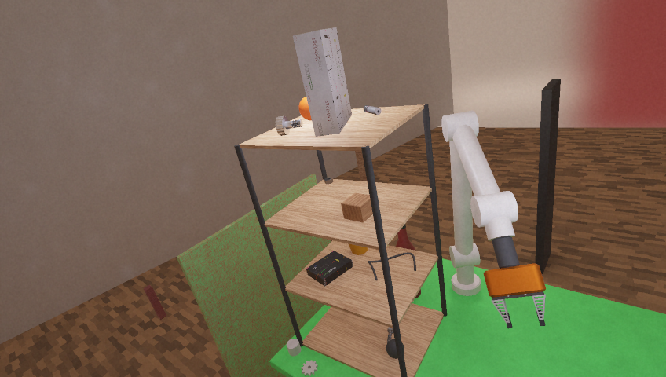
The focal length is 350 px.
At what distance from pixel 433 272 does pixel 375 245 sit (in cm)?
69.8

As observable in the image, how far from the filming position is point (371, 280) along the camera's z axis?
1.04m

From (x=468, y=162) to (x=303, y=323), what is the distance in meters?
1.27

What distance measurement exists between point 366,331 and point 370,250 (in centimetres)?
26.6

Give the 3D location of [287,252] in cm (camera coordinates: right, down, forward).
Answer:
(-21.2, 30.0, 164.7)

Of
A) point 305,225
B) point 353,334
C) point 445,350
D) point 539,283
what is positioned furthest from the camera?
point 353,334

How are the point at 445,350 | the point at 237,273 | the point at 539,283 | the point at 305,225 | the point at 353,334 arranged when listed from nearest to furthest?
the point at 539,283
the point at 305,225
the point at 445,350
the point at 353,334
the point at 237,273

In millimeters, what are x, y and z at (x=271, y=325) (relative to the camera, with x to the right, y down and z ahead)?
(-284, 632, 1619)

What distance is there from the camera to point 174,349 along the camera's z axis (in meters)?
2.33

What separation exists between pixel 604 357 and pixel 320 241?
1.20 m

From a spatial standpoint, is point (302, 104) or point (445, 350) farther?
point (445, 350)

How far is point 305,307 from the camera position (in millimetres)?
1786

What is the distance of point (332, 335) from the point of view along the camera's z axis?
1.18 m

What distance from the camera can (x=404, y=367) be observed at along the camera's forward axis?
0.91 metres

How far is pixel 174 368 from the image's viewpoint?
7.161 feet

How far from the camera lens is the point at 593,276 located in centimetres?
219.0

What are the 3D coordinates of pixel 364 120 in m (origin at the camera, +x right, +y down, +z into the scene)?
(0.079, -0.168, 0.870)

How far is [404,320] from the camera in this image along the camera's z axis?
1.18 metres

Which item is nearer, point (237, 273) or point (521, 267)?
point (521, 267)

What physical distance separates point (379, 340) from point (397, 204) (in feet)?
1.58

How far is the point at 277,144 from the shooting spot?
0.82 metres

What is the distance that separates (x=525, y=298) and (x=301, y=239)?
967 mm

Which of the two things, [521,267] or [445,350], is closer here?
[521,267]
